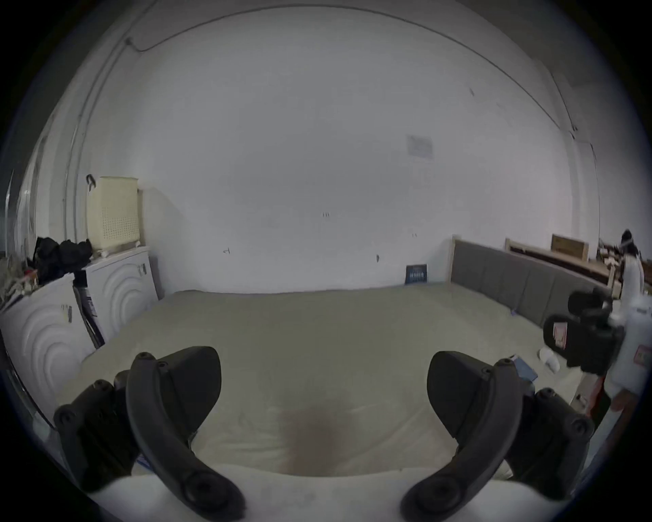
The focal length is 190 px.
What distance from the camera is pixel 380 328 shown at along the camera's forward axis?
74.1 cm

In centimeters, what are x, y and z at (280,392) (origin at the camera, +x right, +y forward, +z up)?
(-12.3, 43.4, -35.2)

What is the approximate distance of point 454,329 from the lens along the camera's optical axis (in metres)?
0.668

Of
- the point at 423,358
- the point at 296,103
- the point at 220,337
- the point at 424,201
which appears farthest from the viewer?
the point at 424,201

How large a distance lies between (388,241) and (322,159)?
26.40 inches

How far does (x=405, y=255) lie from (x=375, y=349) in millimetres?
825

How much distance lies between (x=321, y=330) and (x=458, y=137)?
5.574 feet

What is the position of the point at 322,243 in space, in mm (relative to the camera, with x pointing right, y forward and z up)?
(-27, 1180, 111)

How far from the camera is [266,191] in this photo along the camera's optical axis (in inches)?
42.19

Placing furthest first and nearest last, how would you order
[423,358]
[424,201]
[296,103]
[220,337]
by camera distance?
[424,201], [296,103], [220,337], [423,358]

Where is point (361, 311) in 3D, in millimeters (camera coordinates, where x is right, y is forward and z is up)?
(168, 902, -240)

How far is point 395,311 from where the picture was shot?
879 mm

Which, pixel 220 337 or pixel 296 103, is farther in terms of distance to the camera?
pixel 296 103

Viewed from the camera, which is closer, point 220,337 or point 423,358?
point 423,358

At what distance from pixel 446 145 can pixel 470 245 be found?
778mm

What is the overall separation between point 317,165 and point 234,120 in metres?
0.638

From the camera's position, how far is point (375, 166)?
110.3cm

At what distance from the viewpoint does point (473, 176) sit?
117.3 centimetres

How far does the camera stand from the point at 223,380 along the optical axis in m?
0.447

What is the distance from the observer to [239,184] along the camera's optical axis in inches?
40.95

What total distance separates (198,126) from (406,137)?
1.423 m

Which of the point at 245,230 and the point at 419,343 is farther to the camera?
the point at 245,230

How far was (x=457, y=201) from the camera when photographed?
1210 millimetres
